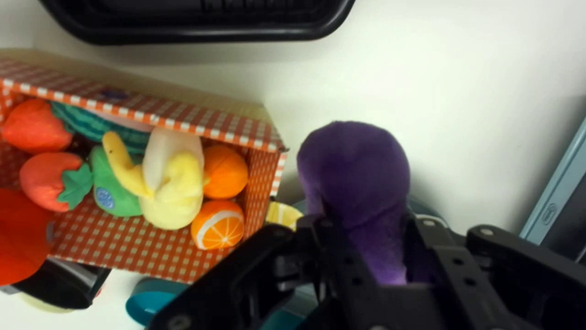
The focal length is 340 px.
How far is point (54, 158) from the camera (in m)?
0.295
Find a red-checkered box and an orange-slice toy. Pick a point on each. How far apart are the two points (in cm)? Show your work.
Red-checkered box: pixel (151, 252), depth ≈ 34.5 cm
Orange-slice toy: pixel (218, 225), depth ≈ 32.3 cm
Offset across the image ≈ 8.0 cm
Depth offset = 34.5 − 32.3 = 2.2 cm
Straight-line distance = √(offset across the image² + depth offset²) = √(8.0² + 2.2²) = 8.3 cm
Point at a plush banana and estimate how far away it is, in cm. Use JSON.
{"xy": [171, 206], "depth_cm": 27.4}
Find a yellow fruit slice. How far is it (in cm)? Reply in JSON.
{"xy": [283, 214], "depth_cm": 27.2}
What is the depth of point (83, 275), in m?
0.351
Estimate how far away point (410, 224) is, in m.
0.136
